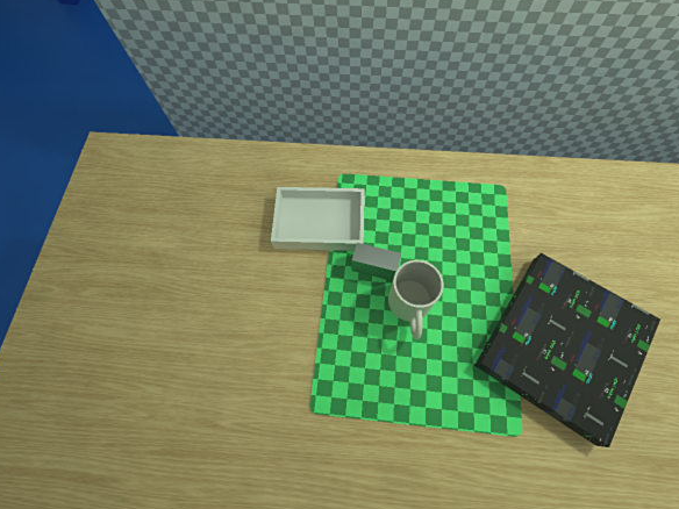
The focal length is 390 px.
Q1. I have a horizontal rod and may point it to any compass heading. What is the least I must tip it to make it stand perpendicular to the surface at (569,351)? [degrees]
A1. 90 deg

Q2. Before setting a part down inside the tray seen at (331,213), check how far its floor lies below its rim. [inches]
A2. 1 inch

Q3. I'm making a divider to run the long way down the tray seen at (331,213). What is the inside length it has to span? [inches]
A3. 6 inches

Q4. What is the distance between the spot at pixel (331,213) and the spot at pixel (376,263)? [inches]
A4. 6 inches

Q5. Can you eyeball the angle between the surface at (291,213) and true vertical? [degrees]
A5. 90 deg

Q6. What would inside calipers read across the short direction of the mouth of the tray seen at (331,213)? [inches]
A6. 4 inches

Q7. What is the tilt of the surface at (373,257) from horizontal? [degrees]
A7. 0 deg

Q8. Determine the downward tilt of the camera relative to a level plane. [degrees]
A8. 68 deg

